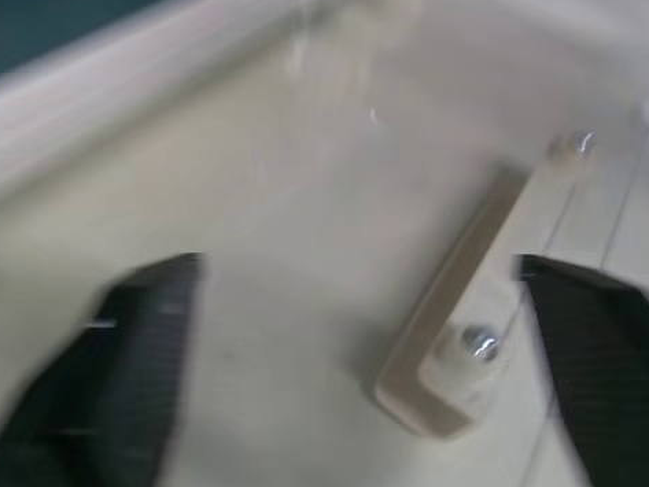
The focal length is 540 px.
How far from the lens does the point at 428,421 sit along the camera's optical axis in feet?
0.485

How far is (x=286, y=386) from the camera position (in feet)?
0.476

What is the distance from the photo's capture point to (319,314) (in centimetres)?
16.2

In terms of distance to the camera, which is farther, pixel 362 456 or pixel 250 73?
pixel 250 73

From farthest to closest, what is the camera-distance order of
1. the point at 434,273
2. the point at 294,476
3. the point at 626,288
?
the point at 434,273, the point at 294,476, the point at 626,288

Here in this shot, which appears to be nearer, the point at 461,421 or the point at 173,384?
the point at 173,384

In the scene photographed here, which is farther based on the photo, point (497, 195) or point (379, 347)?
point (497, 195)

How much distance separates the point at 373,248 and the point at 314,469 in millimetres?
76

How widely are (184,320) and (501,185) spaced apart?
162mm

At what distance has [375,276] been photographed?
0.176m

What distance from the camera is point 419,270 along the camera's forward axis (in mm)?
183

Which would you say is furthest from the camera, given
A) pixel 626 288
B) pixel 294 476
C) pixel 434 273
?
pixel 434 273

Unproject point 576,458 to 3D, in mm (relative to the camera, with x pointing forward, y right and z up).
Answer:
(82, 38, -32)

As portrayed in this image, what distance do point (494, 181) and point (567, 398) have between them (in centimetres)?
14.5

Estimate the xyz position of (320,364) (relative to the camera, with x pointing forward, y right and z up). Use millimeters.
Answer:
(152, -1, -34)

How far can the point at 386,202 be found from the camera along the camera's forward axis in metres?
0.199

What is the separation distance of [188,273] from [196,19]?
0.136 metres

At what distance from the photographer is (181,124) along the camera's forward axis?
0.640ft

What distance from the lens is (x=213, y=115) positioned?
0.202 m

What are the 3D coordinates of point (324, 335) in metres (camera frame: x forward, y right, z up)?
(0.158, 0.000, -0.027)

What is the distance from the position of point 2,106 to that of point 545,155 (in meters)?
0.205

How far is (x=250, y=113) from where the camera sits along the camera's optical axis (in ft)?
0.683
